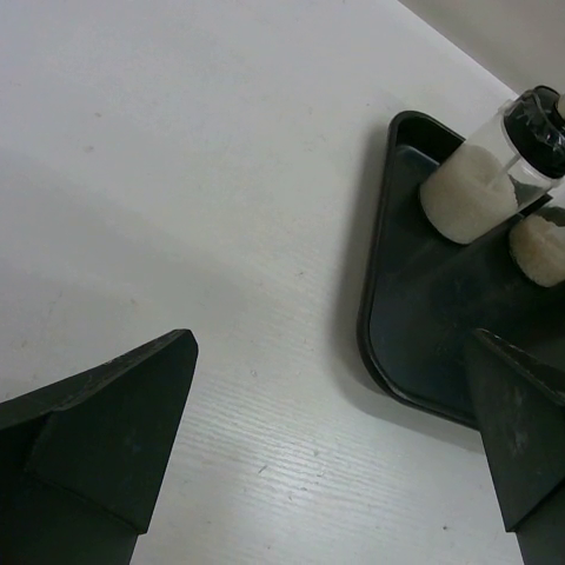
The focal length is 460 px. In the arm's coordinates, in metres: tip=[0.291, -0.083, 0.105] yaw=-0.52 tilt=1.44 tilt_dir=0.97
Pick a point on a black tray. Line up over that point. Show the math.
Black tray: pixel (433, 288)
Going straight down, the gripper lands at: (230, 409)
Error right in the picture: about 0.132 m
Error up in the picture: about 0.103 m
Picture right, in the arm's axes = (cos(yaw), sin(yaw)) = (cos(-0.52), sin(-0.52)) = (0.868, -0.497)
Picture up, in the arm's axes = (-sin(yaw), cos(yaw)) = (0.497, 0.868)
Move = error right * picture right + error up * picture up = 0.132 * (0.868, -0.497) + 0.103 * (0.497, 0.868) = (0.166, 0.024) m
Goal = tip + move = (0.291, -0.083) + (0.166, 0.024) = (0.457, -0.059) m
Distance to move = sqrt(0.166^2 + 0.024^2) = 0.168 m
Lined up before moving (within 0.02 m)? 0.168 >= 0.02, so no
